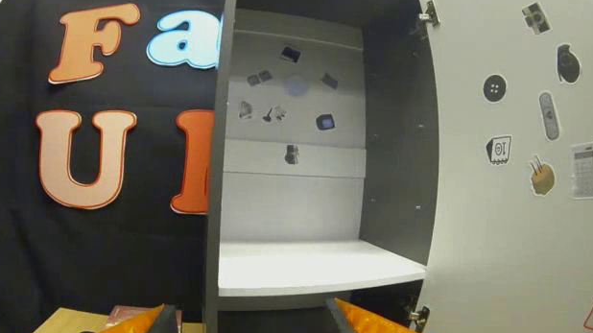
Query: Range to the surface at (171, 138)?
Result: 745 mm.
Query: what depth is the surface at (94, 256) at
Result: Close to 693 mm.
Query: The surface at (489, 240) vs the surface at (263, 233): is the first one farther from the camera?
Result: No
